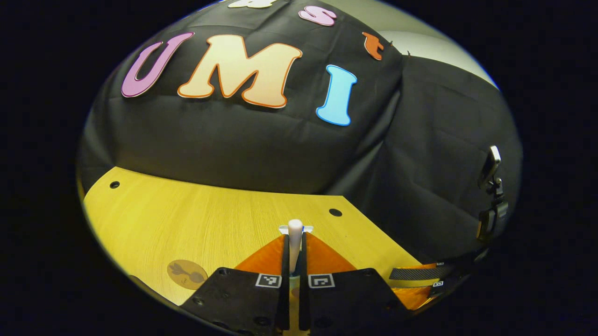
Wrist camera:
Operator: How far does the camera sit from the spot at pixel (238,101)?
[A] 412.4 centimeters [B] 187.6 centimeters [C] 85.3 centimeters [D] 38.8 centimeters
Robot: [D]
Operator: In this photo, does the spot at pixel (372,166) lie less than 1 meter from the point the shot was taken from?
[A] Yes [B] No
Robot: [A]
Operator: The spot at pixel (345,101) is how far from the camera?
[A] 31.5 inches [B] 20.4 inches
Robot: [B]
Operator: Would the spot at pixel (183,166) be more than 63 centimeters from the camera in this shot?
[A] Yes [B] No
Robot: [B]
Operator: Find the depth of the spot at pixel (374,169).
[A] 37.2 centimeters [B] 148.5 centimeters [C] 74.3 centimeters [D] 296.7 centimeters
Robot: [C]
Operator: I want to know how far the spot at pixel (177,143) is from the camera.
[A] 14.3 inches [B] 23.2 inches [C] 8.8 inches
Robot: [A]
